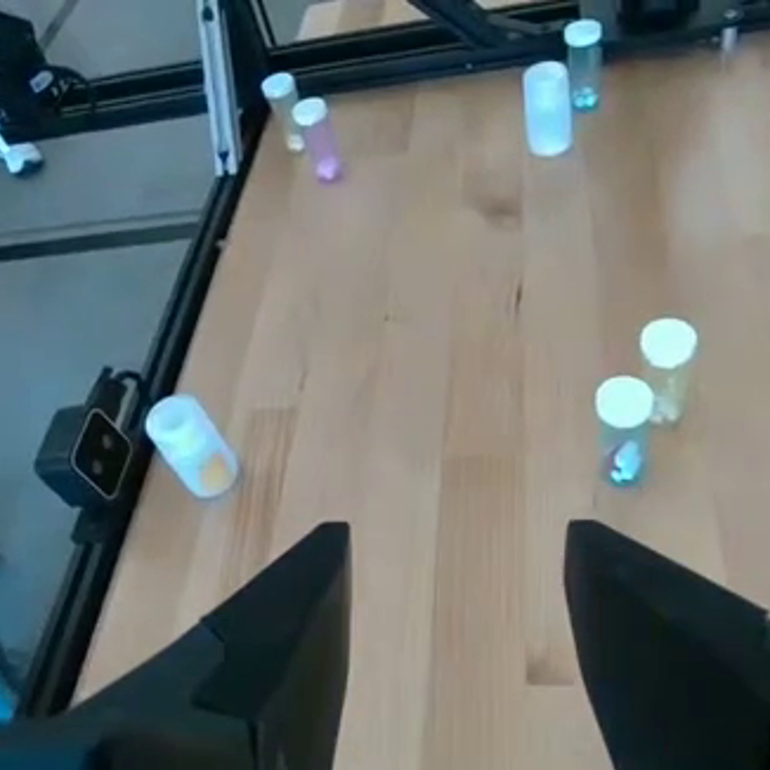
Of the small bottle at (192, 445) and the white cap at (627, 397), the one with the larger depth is the small bottle.
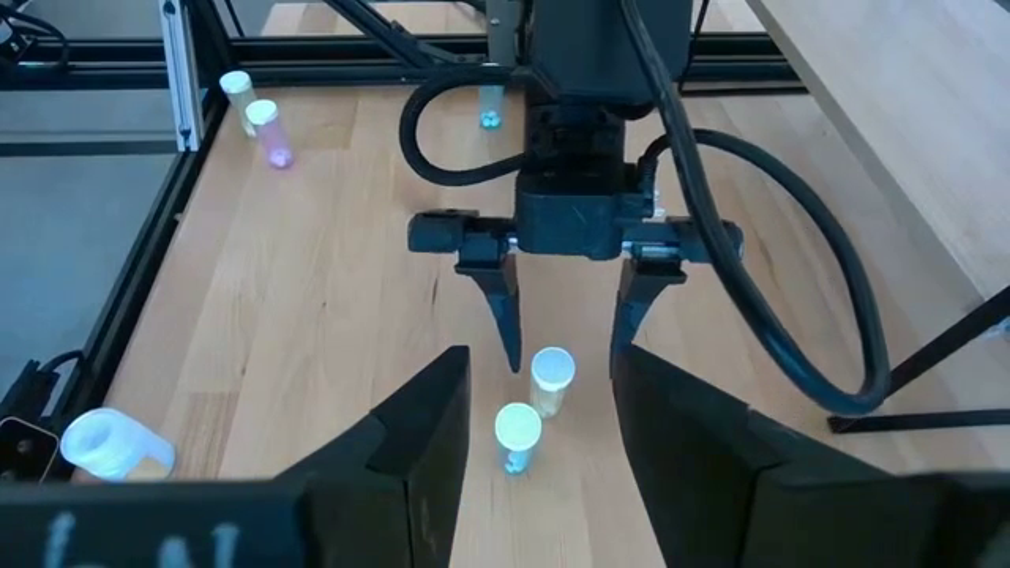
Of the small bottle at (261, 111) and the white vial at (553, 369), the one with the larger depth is the small bottle.
